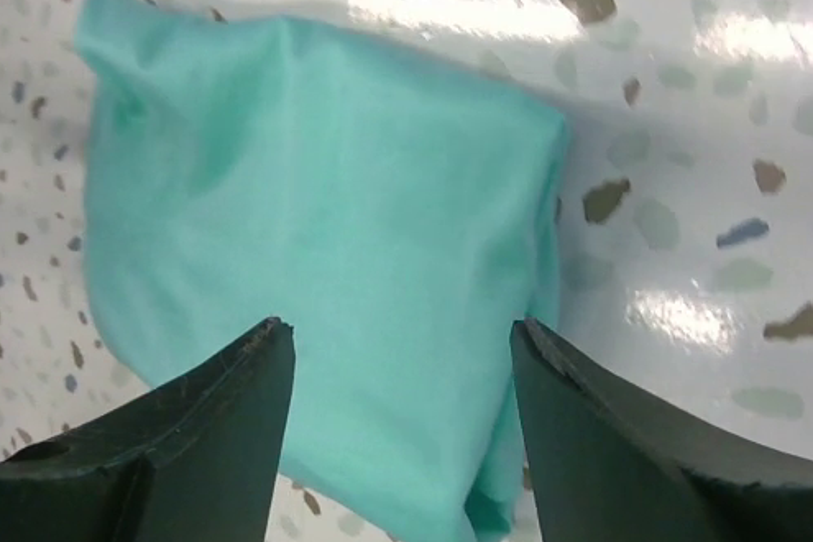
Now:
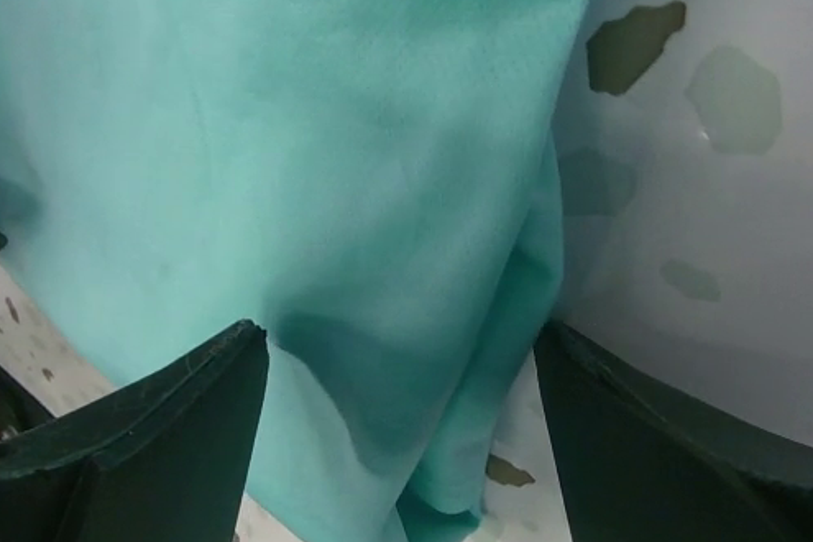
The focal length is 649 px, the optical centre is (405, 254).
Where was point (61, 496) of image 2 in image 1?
on the gripper
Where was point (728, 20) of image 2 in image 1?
[649, 187]
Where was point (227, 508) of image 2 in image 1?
on the gripper
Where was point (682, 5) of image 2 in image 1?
[628, 180]
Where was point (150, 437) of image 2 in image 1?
on the gripper
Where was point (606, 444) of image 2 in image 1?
on the gripper
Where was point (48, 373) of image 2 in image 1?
hidden
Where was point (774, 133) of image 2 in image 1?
[677, 238]
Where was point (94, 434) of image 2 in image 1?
on the gripper
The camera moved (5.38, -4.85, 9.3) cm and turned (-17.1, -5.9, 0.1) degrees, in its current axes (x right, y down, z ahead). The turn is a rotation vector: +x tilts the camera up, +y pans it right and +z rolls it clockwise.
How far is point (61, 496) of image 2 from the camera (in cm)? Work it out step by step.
Same point in image 1: it moves with the camera, so can't triangulate
Depth ~ 6.2 cm
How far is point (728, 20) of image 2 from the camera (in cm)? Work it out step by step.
Same point in image 1: (649, 187)
Lens distortion: small
Corrected for the turn = (649, 187) rotated by (17.1, 5.9, -0.1) degrees = (753, -31)
Parallax in y = -31 - 20 = -51 px
Pixels from centre = -31 - 254 = -285 px
Depth = (focal length * move down - pixels from centre * move ahead) / parallax = (649 * (-4.85) - (-285) * 9.3) / (-51) = (-3147.65 - (-2650.5)) / (-51) = -497.15 / (-51) = 9.7 cm
